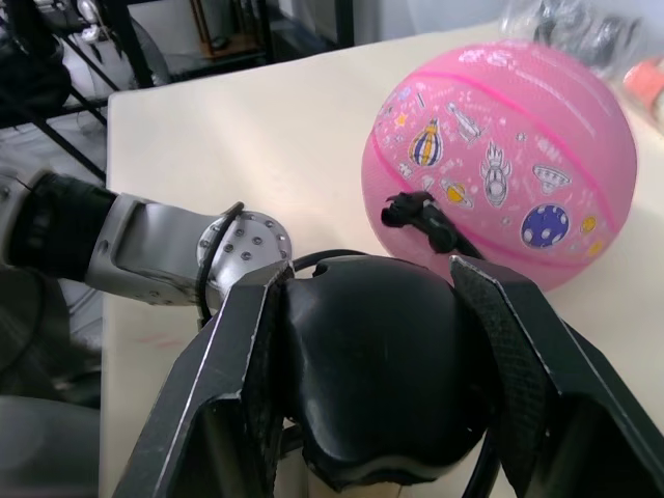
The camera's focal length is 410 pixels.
The camera's distance to the valve seen at (x=410, y=214) comes out to 8 in.
The photo places the black handle seen at (x=380, y=372) at a depth of 3 in.
In the real scene, the valve seen at (x=410, y=214) and the black handle seen at (x=380, y=372) are separated by 6 in, point to point.
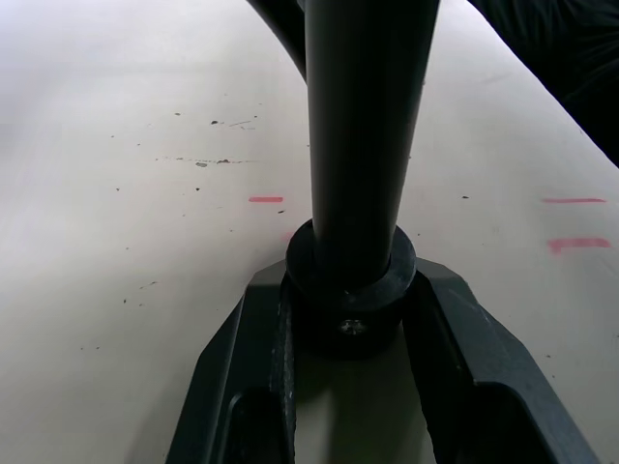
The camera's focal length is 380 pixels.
The camera's distance to the round base cap seen at (x=350, y=291) comes out to 3 in.
The photo places the spot at pixel (x=403, y=296) at a depth of 3 in.
In the real scene, the spot at pixel (x=191, y=150) and the round base cap seen at (x=350, y=291) are separated by 4 in, point to point.
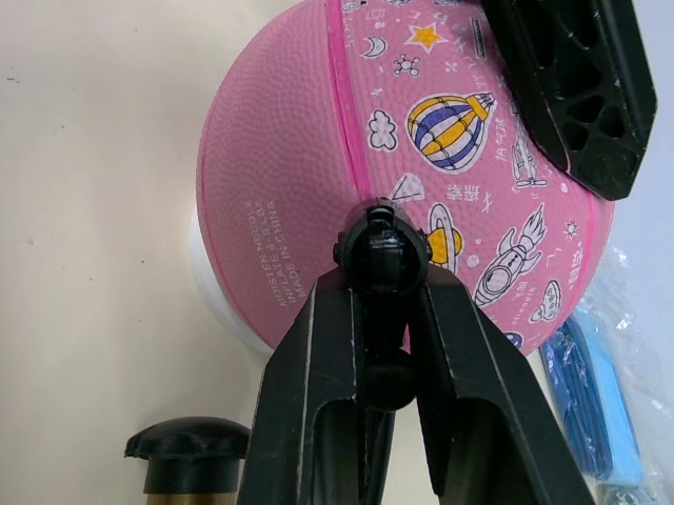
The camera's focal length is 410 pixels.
The camera's distance to the spot at pixel (x=65, y=152) comes out to 7 in.
The photo places the small black pump fitting seen at (x=380, y=249) at a depth of 3 in.
In the real scene, the spot at pixel (x=65, y=152) and the small black pump fitting seen at (x=380, y=249) are separated by 6 in, point to point.
